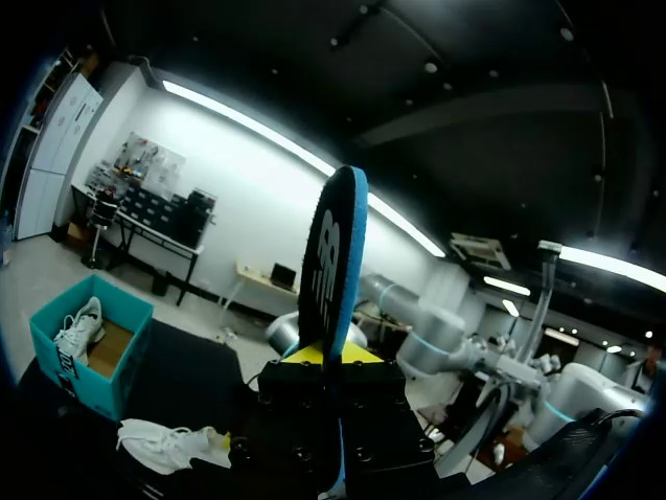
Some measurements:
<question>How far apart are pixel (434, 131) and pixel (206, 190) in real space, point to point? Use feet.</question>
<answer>10.0 ft</answer>
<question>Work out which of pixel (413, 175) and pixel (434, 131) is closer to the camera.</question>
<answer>pixel (434, 131)</answer>
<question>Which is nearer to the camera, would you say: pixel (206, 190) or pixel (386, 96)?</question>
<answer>pixel (386, 96)</answer>
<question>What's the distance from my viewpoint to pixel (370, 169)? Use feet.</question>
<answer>10.8 ft</answer>
